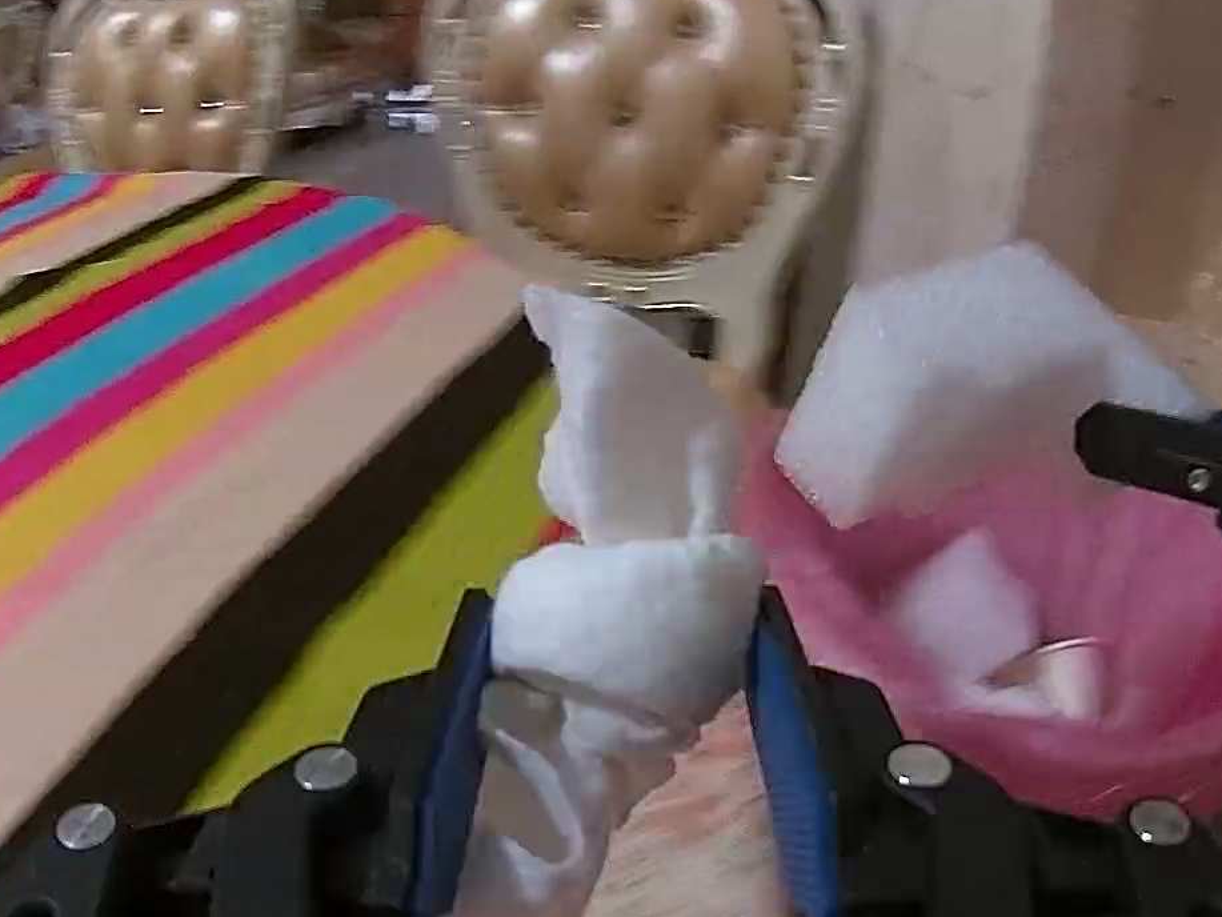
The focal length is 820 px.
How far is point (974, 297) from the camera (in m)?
0.179
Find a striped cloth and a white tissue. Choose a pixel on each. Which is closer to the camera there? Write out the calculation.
Striped cloth: at (64, 488), depth ≈ 28.9 cm
White tissue: at (620, 632), depth ≈ 10.1 cm
Depths: 10.1 < 28.9
Answer: white tissue
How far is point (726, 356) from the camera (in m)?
1.065
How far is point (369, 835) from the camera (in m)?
0.071
